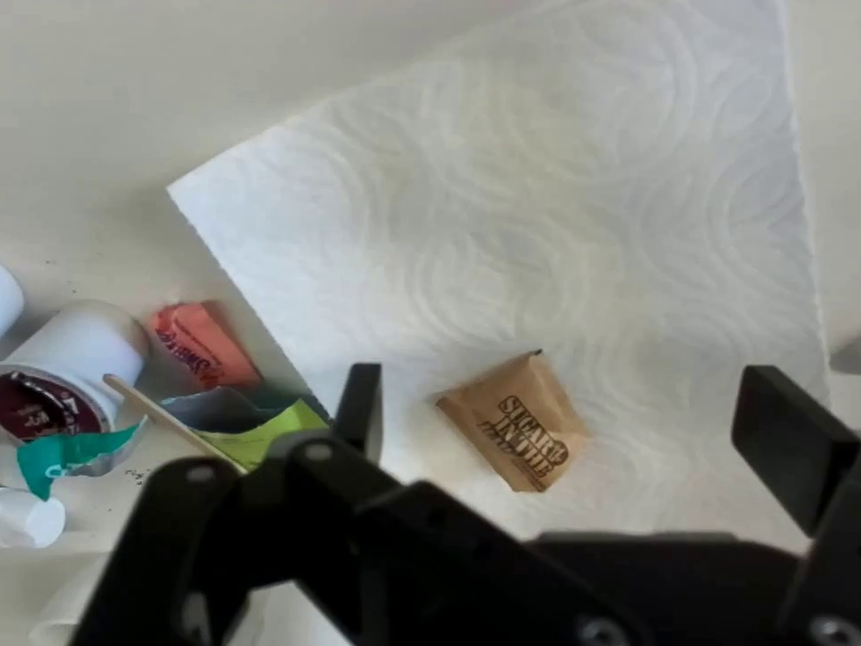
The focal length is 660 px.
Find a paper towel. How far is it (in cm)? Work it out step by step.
Location: (526, 224)
Edge pixels: (228, 274), (814, 274)
Apparent size = 814 - 228 = 586 px
Physical size ≈ 18.9 cm
Depth = focal length × physical size / apparent size = 660 × 18.9 / 586 = 21.3 cm
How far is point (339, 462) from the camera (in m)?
0.113
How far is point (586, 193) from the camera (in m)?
0.206
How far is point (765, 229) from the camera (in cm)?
20.4
